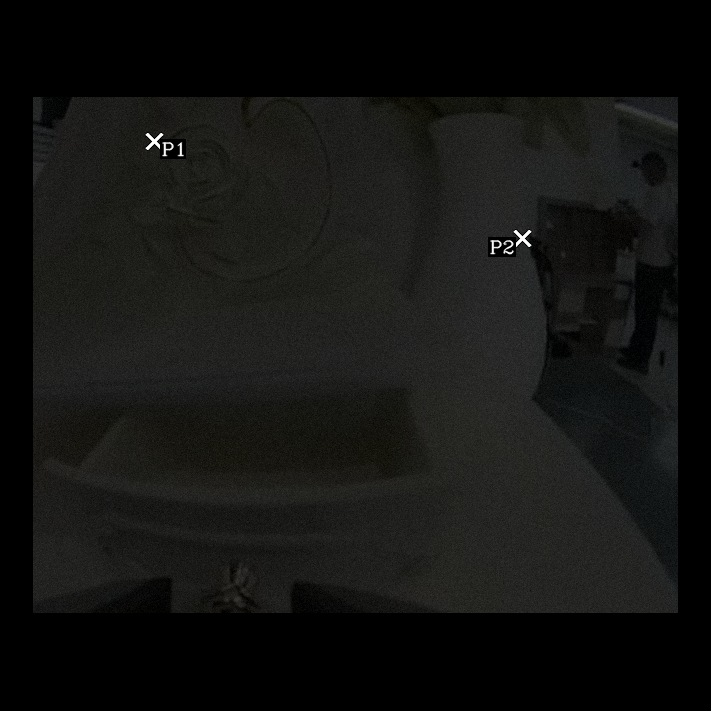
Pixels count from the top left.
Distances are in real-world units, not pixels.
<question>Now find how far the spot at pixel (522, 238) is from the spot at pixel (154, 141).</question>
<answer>10 inches</answer>
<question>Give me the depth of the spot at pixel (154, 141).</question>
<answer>8 inches</answer>
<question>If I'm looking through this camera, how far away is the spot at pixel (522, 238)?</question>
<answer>9 inches</answer>
